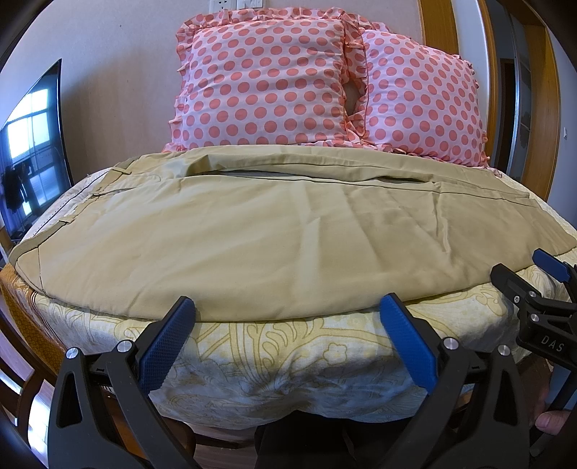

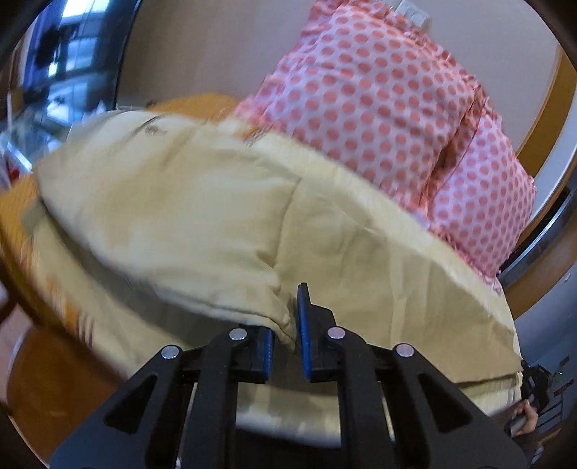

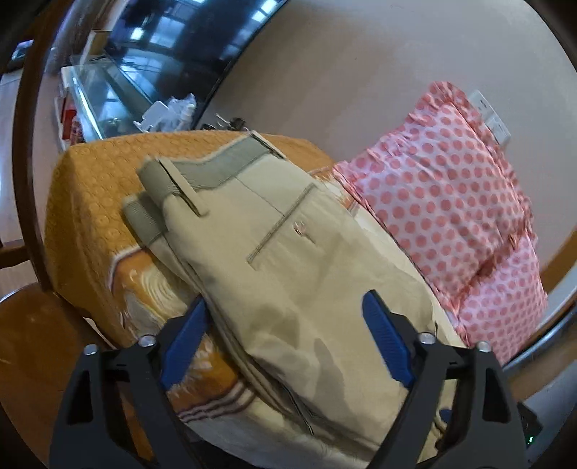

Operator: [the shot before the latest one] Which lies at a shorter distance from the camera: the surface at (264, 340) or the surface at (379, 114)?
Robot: The surface at (264, 340) is nearer.
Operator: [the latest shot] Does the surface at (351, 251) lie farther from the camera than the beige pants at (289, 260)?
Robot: yes
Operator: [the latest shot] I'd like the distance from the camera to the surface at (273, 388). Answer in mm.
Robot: Its depth is about 103 mm.
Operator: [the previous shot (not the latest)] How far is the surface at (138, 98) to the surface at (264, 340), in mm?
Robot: The distance is about 897 mm.
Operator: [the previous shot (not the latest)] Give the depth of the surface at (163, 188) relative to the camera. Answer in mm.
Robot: 146 mm or so.
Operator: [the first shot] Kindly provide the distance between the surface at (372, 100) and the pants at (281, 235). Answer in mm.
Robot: About 509 mm apart.
